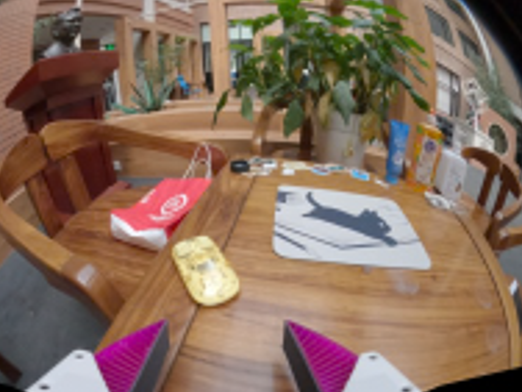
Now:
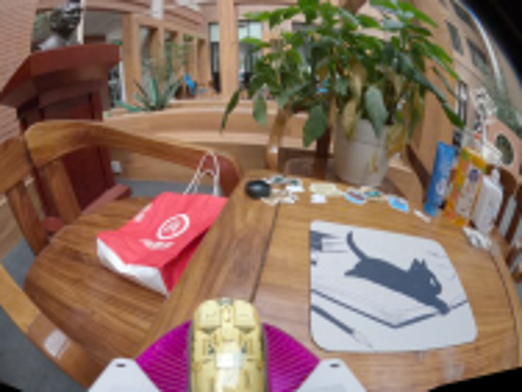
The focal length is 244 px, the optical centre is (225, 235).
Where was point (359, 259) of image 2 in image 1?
[314, 207]
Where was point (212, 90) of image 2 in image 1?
[205, 90]
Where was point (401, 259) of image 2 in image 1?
[352, 209]
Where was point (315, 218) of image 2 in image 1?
[283, 183]
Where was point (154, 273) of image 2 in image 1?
[160, 233]
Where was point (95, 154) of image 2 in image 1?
[99, 153]
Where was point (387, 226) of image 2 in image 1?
[344, 189]
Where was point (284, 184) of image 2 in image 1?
[261, 163]
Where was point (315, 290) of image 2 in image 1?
[277, 224]
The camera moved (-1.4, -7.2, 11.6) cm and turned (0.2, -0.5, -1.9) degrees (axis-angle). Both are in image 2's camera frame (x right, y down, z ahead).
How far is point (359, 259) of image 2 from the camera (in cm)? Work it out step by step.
Match in image 1: (314, 207)
Lens distortion: too large to triangulate
Depth by eye ≈ 27.9 cm
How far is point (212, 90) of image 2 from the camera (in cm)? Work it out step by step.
Match in image 1: (205, 90)
Lens distortion: too large to triangulate
Depth by eye ≈ 557.9 cm
